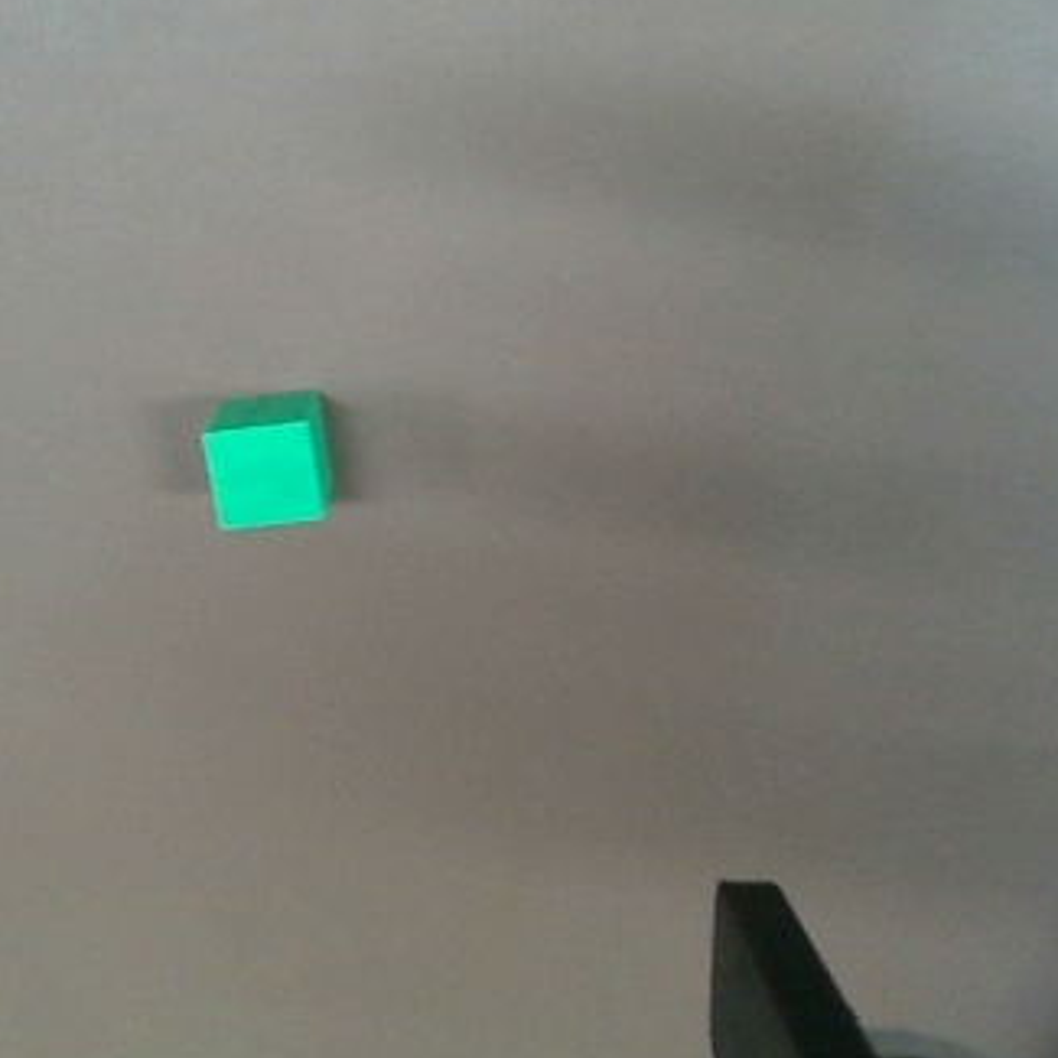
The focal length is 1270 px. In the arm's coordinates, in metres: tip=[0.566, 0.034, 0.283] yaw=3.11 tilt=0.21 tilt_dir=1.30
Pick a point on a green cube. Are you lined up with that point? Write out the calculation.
Green cube: at (265, 444)
Where the gripper would land: (432, 424)
Error right in the image: about -0.053 m
Error up in the image: about 0.003 m
Image right, in the arm's axes = (cos(yaw), sin(yaw)) = (cos(3.11), sin(3.11)) = (-1.000, 0.032)
Image up, in the arm's axes = (-sin(yaw), cos(yaw)) = (-0.032, -1.000)
Move = error right * image right + error up * image up = -0.053 * (-1.000, 0.032) + 0.003 * (-0.032, -1.000) = (0.053, -0.005) m
Goal = tip + move = (0.566, 0.034) + (0.053, -0.005) = (0.619, 0.029) m
Length of the move = sqrt(0.053^2 + (-0.005)^2) = 0.053 m
Lined up (within 0.02 m)? 0.053 >= 0.02, so no
